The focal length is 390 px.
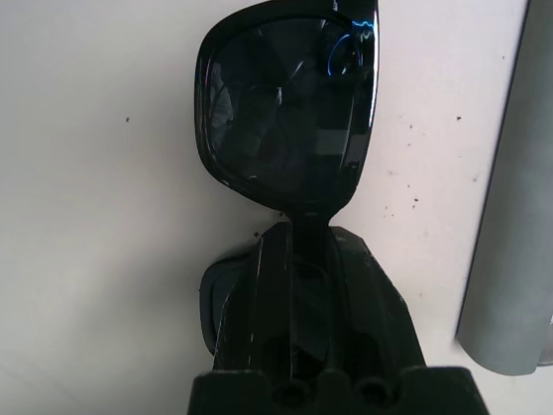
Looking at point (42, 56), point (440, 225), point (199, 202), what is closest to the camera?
point (42, 56)

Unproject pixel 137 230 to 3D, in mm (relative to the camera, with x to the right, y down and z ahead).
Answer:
(-50, 8, 140)

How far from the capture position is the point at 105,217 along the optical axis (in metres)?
0.136

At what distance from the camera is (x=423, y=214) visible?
0.542 feet

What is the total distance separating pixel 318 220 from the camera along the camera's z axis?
0.412 ft

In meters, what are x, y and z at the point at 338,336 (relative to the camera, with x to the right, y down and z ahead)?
(0.014, 0.029, 0.088)

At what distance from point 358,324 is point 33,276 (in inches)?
4.65

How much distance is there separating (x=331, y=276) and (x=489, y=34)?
0.110 m

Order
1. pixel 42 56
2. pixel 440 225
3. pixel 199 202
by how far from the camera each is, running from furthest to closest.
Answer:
pixel 440 225 > pixel 199 202 > pixel 42 56

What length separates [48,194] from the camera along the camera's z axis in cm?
12.9

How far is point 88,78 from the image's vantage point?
119mm

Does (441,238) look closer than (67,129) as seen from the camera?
No

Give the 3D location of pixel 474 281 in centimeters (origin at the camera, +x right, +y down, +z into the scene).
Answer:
(8.4, 3.1, 16.7)

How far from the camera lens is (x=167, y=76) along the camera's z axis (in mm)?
124

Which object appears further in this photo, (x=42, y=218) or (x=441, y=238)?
(x=441, y=238)

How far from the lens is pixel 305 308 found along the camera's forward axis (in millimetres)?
125

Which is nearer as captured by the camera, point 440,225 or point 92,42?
point 92,42

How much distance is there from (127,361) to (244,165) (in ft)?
0.323

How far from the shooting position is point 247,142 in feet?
0.395

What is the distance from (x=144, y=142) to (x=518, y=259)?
14.4 centimetres

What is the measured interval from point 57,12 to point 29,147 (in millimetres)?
42

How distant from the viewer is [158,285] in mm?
150

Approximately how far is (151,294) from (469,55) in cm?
15.0
